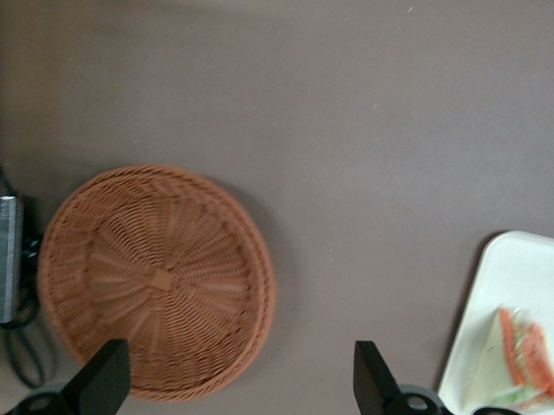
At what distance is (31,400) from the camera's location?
3.94 inches

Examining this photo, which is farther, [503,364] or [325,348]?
[325,348]

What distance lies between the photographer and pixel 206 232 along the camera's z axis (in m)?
0.474

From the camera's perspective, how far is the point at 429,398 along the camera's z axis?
4.09 inches

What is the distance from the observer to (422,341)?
1.599ft

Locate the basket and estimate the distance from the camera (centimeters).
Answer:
(152,277), 48.4 centimeters

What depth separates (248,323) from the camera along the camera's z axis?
46.7 cm

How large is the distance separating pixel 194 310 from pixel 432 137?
364 millimetres

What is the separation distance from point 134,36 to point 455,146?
41.0 cm

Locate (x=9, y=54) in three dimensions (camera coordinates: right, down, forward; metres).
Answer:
(-0.340, -0.194, 0.486)

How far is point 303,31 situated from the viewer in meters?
0.457

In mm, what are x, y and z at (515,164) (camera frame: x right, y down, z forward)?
(282, -50, 454)

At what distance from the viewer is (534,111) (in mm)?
446

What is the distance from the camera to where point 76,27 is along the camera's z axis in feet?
1.564

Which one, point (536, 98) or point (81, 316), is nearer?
point (536, 98)

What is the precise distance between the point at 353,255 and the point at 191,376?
25.8 centimetres

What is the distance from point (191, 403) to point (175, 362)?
0.077 m

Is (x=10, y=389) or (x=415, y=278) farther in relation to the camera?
(x=10, y=389)
